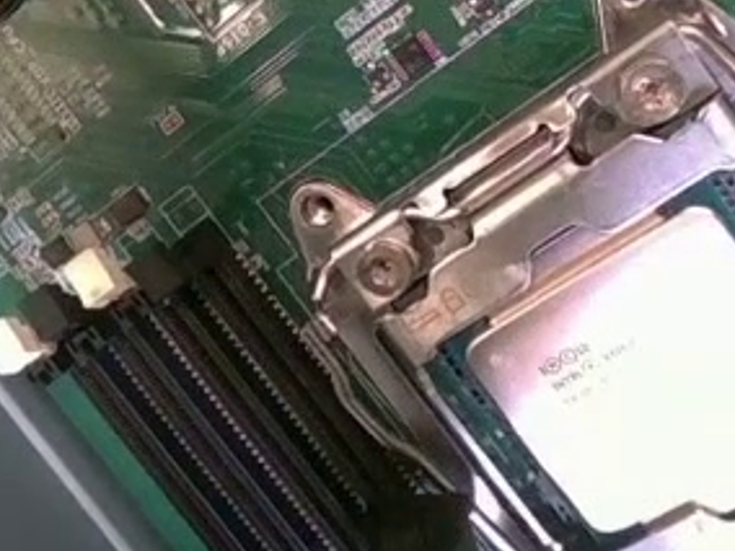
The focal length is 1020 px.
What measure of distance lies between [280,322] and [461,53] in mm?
52

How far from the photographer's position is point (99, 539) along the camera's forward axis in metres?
0.177

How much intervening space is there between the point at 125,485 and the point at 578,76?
10.5 cm

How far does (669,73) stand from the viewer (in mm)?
136

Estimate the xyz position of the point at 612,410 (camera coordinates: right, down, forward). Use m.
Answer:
(0.036, 0.020, 0.151)

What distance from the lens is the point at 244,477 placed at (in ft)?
0.567

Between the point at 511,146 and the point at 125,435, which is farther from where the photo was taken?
the point at 125,435

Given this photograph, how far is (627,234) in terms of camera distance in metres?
0.144

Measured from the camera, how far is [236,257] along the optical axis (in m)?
0.164

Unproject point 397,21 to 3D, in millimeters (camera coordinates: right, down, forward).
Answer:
(4, -37, 147)

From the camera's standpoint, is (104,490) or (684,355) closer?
(684,355)

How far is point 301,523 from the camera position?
17.4 cm

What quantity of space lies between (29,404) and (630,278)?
0.338 ft

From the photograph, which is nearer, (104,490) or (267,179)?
(267,179)

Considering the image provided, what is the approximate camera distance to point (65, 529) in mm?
172

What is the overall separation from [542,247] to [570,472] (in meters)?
0.035

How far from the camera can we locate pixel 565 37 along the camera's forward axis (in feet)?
0.471

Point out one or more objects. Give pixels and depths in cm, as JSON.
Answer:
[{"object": "cover", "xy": [614, 190], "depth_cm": 14.1}, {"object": "chip", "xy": [681, 368], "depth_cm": 14.7}]
